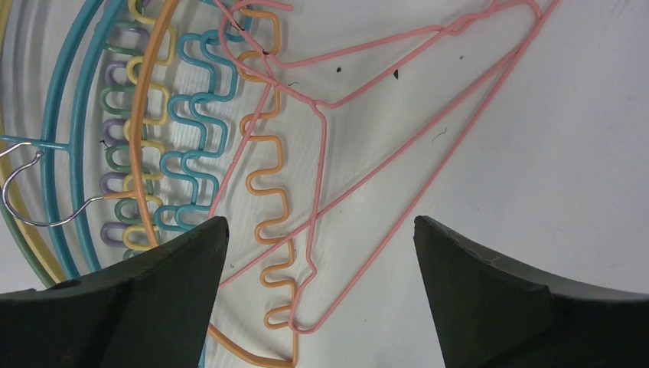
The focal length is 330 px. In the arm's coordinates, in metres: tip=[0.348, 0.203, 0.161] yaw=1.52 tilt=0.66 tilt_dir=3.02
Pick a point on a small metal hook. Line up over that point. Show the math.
Small metal hook: pixel (57, 224)
Going straight down, the gripper lands at: (311, 166)
Offset right in the picture ≈ -0.207 m
Offset up in the picture ≈ -0.042 m
Picture right, in the arm's axes = (cos(yaw), sin(yaw)) = (cos(1.52), sin(1.52)) = (0.051, 0.999)
Picture up, in the arm's axes = (-sin(yaw), cos(yaw)) = (-0.999, 0.051)
Move = offset right · picture right + offset up · picture up = -0.207 · (0.051, 0.999) + (-0.042) · (-0.999, 0.051) = (0.031, -0.209) m
Target = tip + move = (0.348, 0.203) + (0.031, -0.209) = (0.379, -0.006) m
Distance to move = √(0.031² + (-0.209)²) = 0.211 m
Lined up before the move (within 0.02 m)? 0.211 ≥ 0.02, so no
